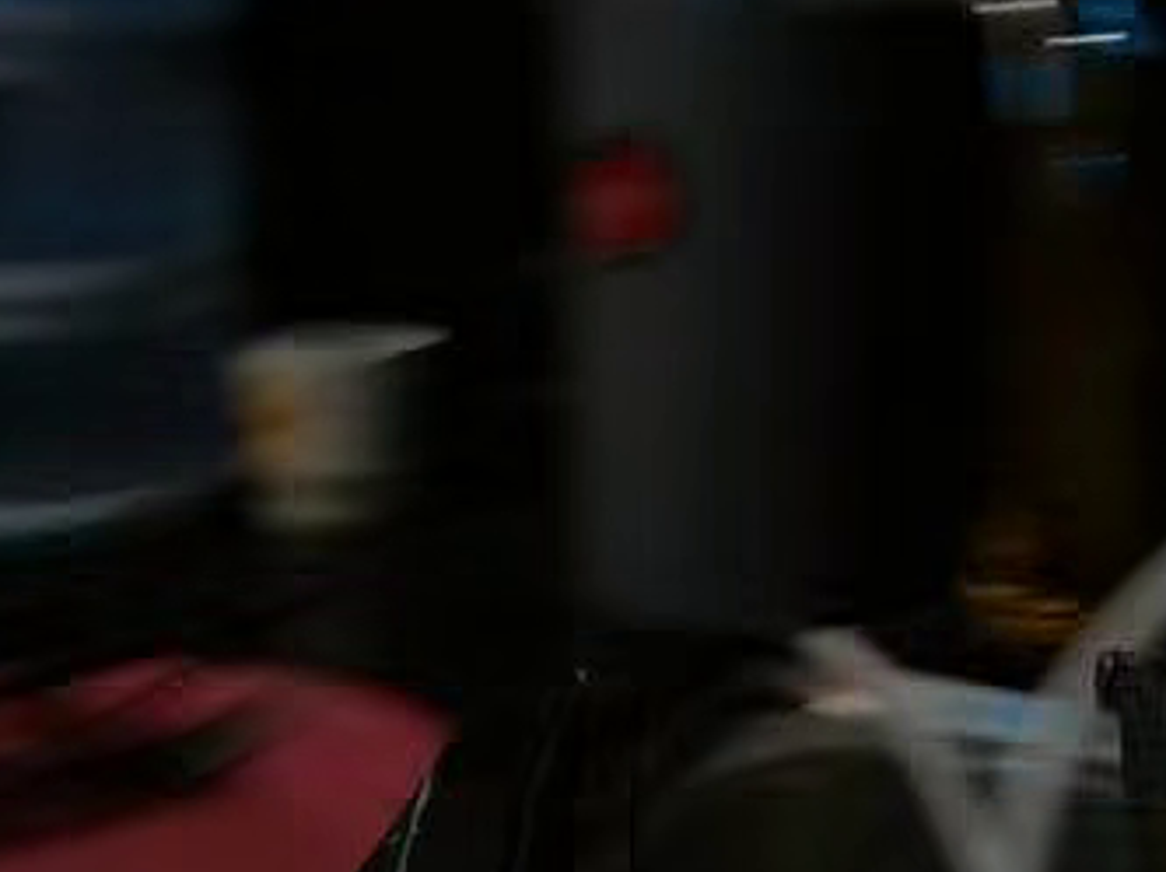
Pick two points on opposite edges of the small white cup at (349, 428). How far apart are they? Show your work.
Physical span ~ 8.2 cm
Endpoints: (239, 428), (421, 428)
Span in pixels = 421 - 239 = 182 px
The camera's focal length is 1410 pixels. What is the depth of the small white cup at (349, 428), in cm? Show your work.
Distance = focal length * physical span / span in pixels = 1410 * 8.2 / 182 = 63.5 cm
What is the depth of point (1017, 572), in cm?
55.2
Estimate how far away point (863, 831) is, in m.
0.513
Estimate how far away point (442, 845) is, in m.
0.082
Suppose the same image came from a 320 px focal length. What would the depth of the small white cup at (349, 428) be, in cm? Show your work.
Distance = focal length * physical span / span in pixels = 320 * 8.2 / 182 = 14.4 cm
